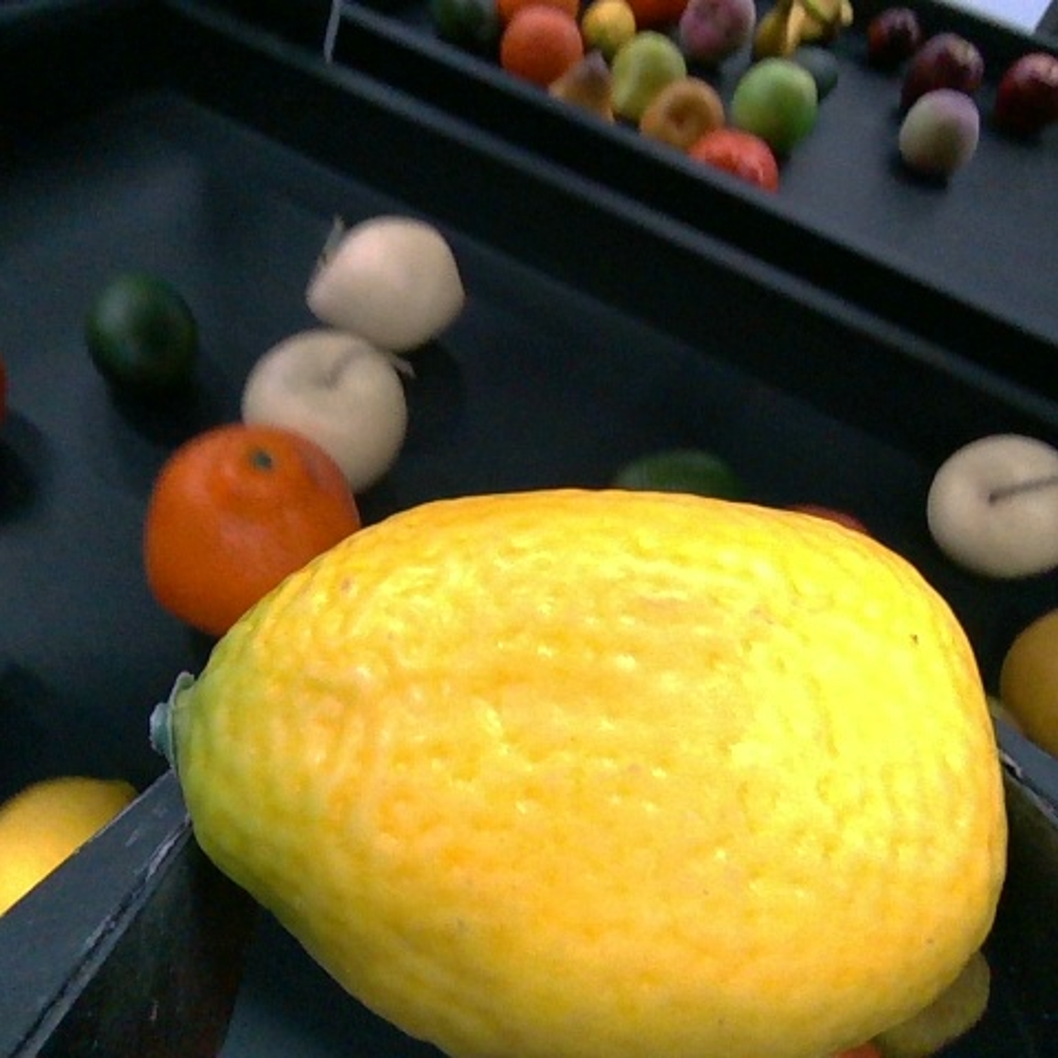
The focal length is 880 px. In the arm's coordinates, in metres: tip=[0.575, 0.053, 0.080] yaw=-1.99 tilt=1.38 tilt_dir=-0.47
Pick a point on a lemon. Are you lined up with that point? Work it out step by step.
Lemon: at (596, 772)
Spot straight below the gripper: (597, 736)
Error right in the image ≈ -0.010 m
Error up in the image ≈ -0.023 m
Image right, in the arm's axes = (cos(yaw), sin(yaw)) = (cos(-1.99), sin(-1.99)) = (-0.407, -0.913)
Image up, in the arm's axes = (-sin(yaw), cos(yaw)) = (0.913, -0.407)
Move = error right × image right + error up × image up = -0.010 × (-0.407, -0.913) + (-0.023) × (0.913, -0.407) = (-0.017, 0.018) m
Goal = tip + move = (0.575, 0.053) + (-0.017, 0.018) = (0.558, 0.071) m
Distance to move = √((-0.017)² + 0.018²) = 0.025 m
Lined up (within 0.02 m)? 0.025 ≥ 0.02, so no
